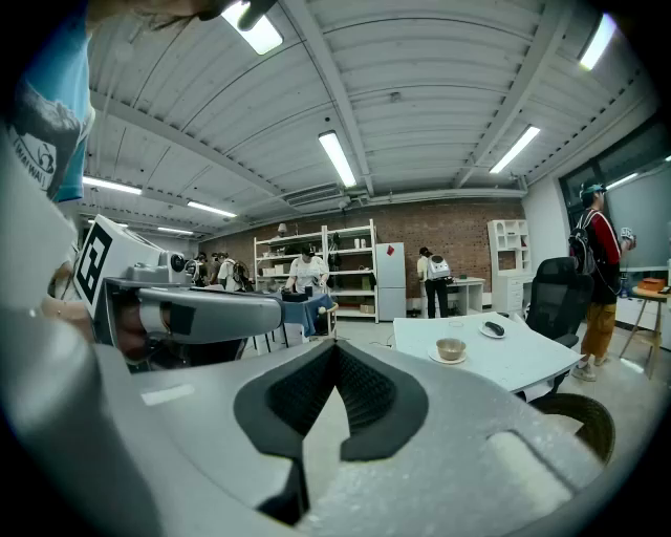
### Work out whether point [243, 162] or the brick wall near [452, 226] is the more distant one.
brick wall near [452, 226]

### Work out whether point [259, 282] or point [418, 250] is the more distant one.
point [259, 282]

### Work out whether point [208, 190] or point [315, 127] is the more distant one.
point [208, 190]

### Work out whether point [281, 258] or point [232, 158] is the more distant one.
point [281, 258]

### How far would I have to move to get from the brick wall near [452, 226] to point [281, 258] in a straight line? In meters, please.
4.05

### Straight-line distance, point [208, 190] to point [418, 250]? In meters, please.
4.76

### Judging from the image, how far is point [259, 282] from point [315, 127]? In meters, please.
3.55

